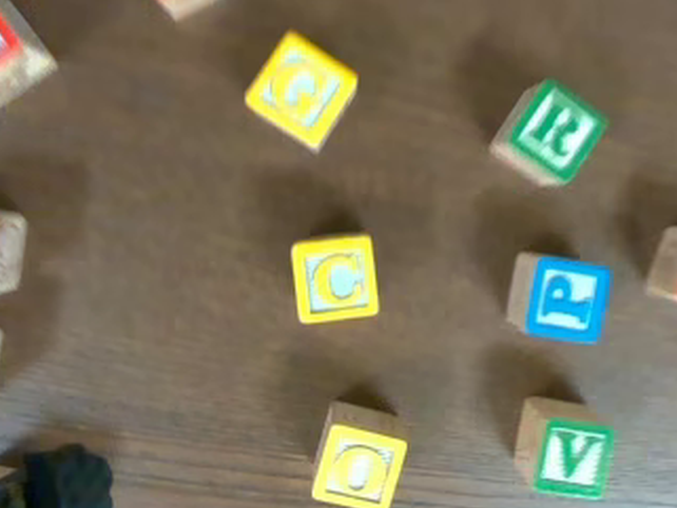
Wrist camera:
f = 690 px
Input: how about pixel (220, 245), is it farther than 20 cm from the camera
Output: Yes.
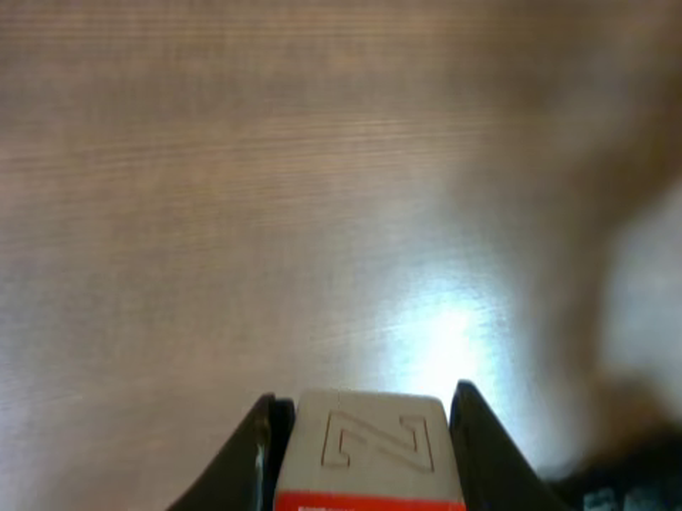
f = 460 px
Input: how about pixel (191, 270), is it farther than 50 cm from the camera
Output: No.
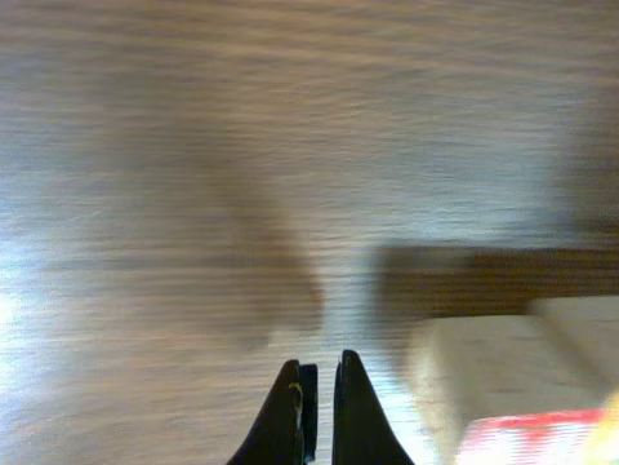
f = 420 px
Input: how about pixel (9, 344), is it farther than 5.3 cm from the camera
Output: Yes.
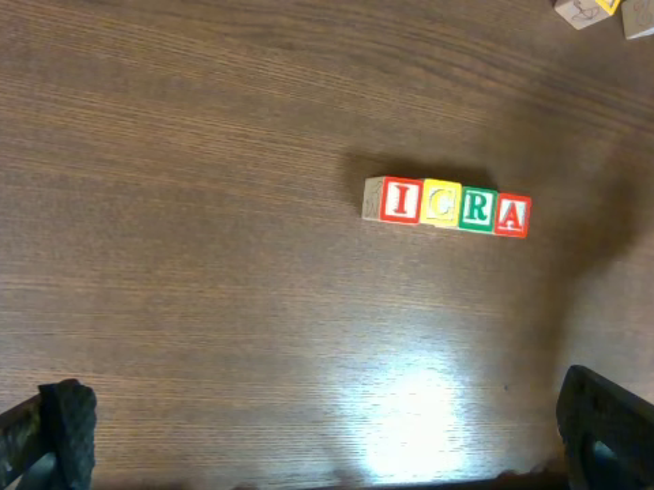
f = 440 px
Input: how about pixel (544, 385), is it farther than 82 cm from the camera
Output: No.
